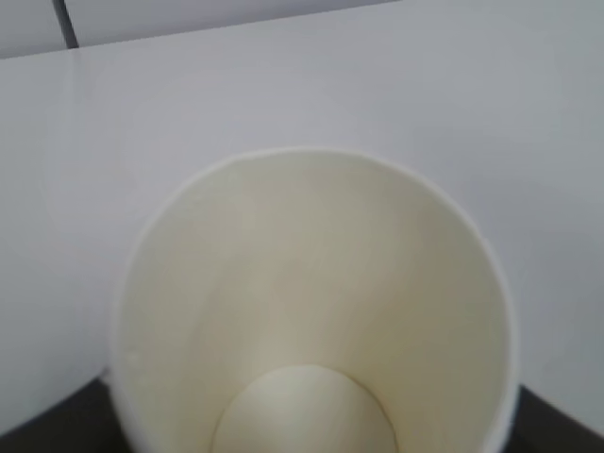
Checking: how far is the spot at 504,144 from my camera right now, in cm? Depth: 25.3 cm.
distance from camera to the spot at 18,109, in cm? Around 27.8 cm.
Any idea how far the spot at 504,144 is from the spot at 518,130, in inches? It's about 0.7 in.
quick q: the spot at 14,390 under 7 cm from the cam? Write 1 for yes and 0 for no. 0
